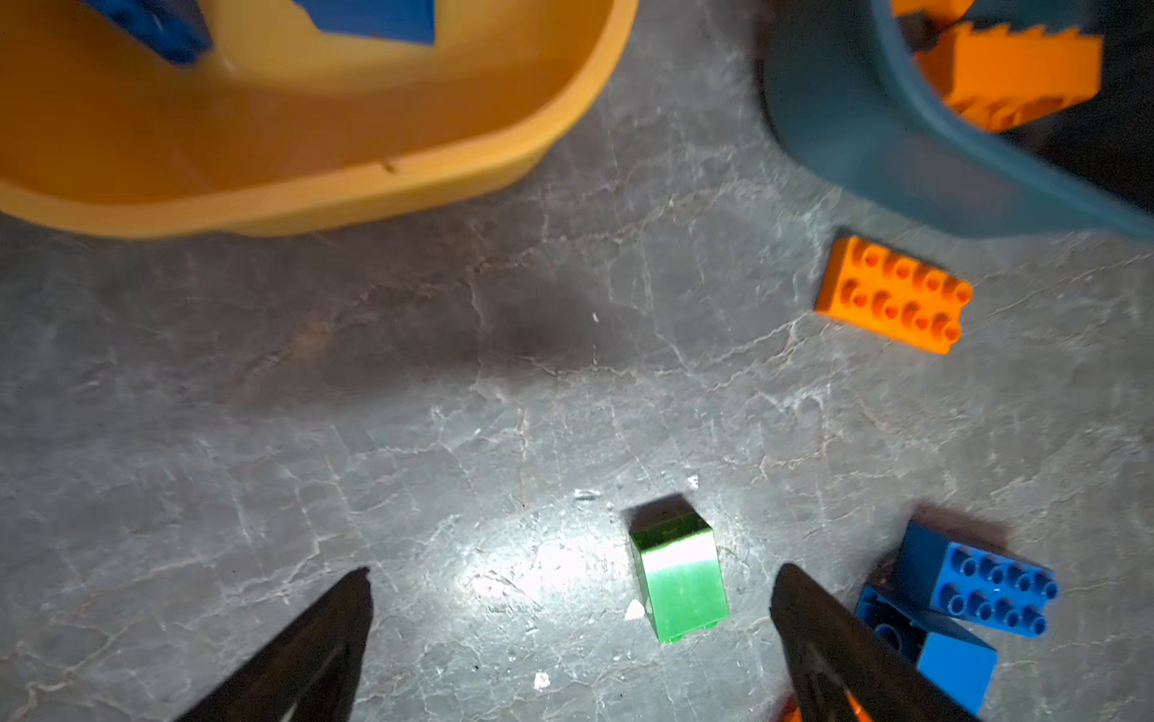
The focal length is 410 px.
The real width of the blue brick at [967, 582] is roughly 3.0 centimeters.
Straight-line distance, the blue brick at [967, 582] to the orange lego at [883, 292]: 12.9 centimeters.
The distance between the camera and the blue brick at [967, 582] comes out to 18.2 centimeters.
